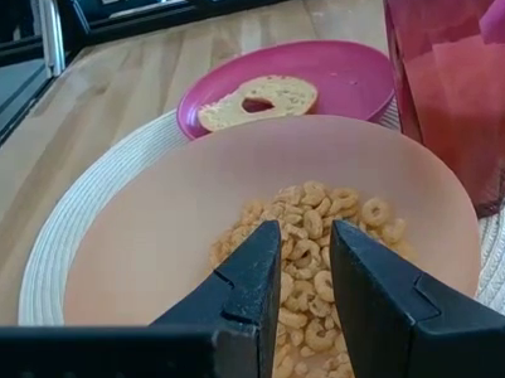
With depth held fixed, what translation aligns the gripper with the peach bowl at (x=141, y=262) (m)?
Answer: 0.079 m to the left and 0.059 m down
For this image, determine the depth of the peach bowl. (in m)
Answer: 0.208 m
